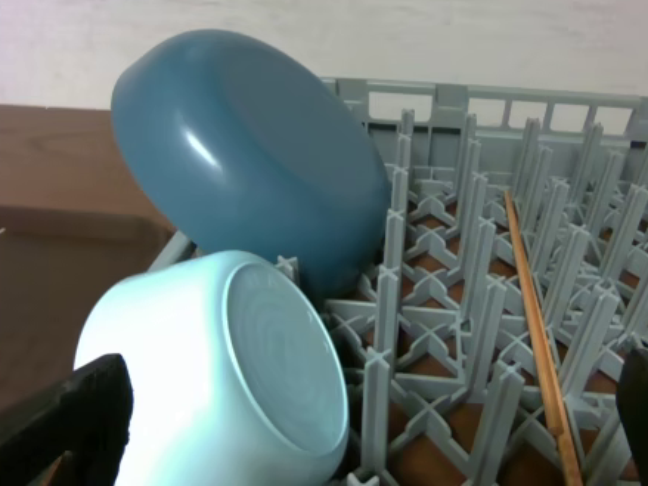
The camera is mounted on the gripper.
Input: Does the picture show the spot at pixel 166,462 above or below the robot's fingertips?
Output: Below
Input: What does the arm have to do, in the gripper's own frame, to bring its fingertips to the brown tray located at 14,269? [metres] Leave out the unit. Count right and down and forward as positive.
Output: [-0.277, 0.116, 0.240]
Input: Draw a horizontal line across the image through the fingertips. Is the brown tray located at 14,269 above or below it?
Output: Above
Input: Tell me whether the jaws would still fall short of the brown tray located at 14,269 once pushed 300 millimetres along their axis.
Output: No
